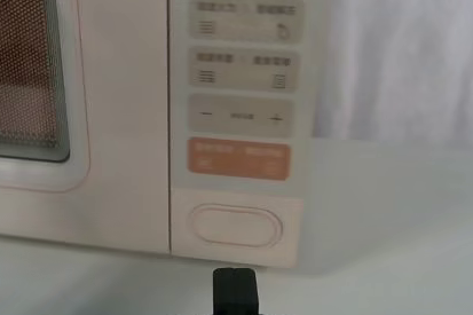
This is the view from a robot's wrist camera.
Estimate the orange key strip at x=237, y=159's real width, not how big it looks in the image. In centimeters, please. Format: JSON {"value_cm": 2.2}
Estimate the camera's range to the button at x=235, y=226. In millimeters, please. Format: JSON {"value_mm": 278}
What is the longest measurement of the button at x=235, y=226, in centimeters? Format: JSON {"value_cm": 5.5}
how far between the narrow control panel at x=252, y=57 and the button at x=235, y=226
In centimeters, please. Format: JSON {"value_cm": 10.6}
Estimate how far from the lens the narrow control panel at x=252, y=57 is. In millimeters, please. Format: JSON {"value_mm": 236}
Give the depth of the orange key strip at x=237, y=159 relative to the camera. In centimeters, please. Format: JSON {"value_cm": 26.0}
